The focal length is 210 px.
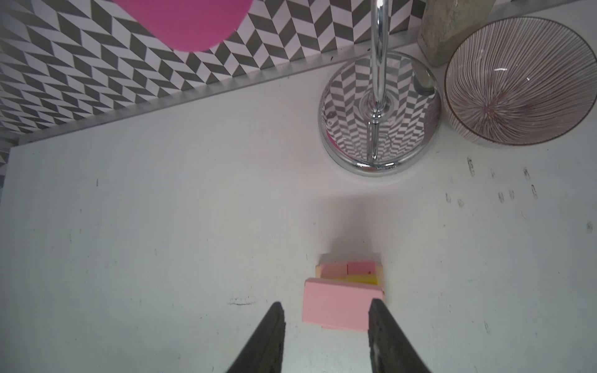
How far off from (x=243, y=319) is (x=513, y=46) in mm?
402

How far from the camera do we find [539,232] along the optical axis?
209 mm

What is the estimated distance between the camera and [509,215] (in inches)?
8.57

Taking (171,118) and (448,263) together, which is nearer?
(448,263)

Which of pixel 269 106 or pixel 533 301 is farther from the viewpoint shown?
pixel 269 106

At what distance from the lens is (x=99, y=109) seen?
0.353 metres

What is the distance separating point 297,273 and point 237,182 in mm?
145

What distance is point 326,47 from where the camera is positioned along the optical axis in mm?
301

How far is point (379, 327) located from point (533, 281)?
22.8cm

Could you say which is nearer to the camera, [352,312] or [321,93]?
[352,312]

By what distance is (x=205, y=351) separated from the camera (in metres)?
0.264

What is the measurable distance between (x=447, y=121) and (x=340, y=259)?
0.198 metres

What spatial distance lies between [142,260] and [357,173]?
0.333m

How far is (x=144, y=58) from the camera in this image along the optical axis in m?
0.280

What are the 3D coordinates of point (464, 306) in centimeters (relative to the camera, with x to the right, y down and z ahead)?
(14.6, 10.2, 21.3)

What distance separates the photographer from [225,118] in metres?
0.319

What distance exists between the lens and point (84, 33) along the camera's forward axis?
0.244 m

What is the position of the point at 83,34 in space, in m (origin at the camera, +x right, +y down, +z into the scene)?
(-0.277, -0.179, 0.243)

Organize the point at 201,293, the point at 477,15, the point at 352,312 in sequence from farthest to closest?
1. the point at 201,293
2. the point at 477,15
3. the point at 352,312

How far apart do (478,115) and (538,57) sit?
6.1cm

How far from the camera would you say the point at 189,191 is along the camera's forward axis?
0.309 meters

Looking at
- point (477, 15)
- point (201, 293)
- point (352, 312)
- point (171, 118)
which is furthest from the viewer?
point (171, 118)

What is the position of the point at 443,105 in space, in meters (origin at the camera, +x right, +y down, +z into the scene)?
(0.144, -0.104, 0.247)
